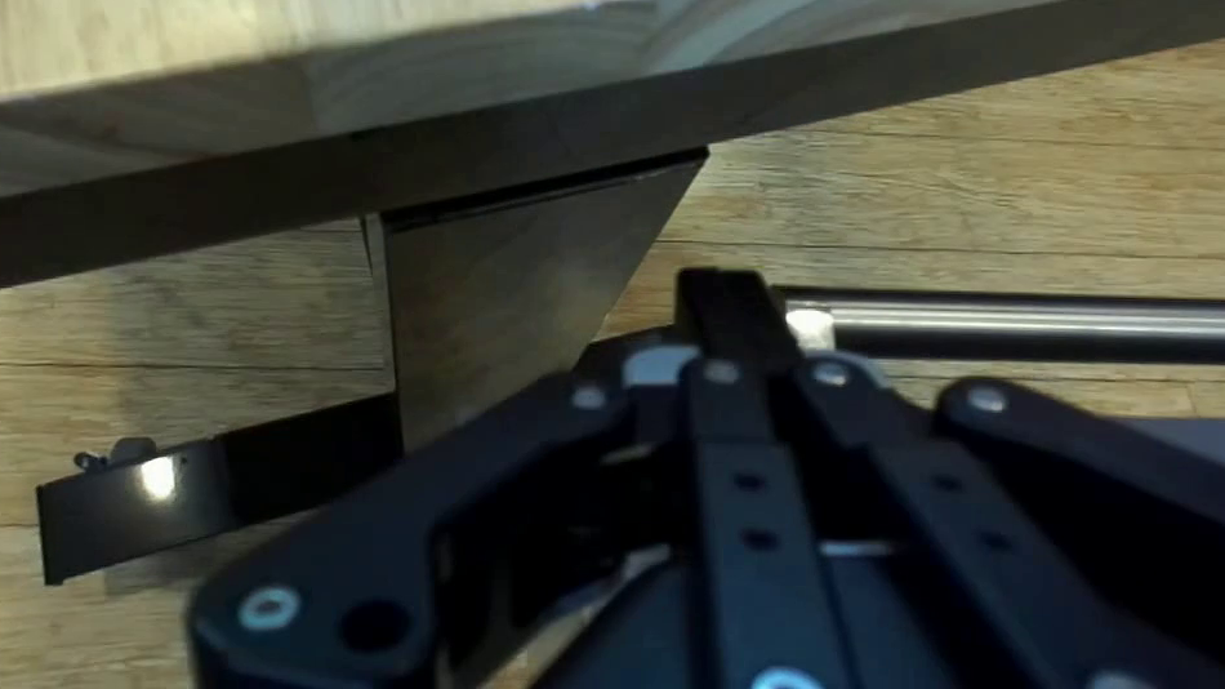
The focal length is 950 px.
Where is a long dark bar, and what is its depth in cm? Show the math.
Location: (935, 325)
Edges: (1069, 360), (1071, 297)
Apparent size = sqrt((1071 - 1069)^2 + (360 - 297)^2) = 63 px
Actual size: about 1.5 cm
Depth = focal length * actual size / apparent size = 950 * 1.5 / 63 = 22.6 cm
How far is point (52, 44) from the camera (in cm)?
14.2
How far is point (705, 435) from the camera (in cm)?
10.7
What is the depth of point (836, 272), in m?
0.974
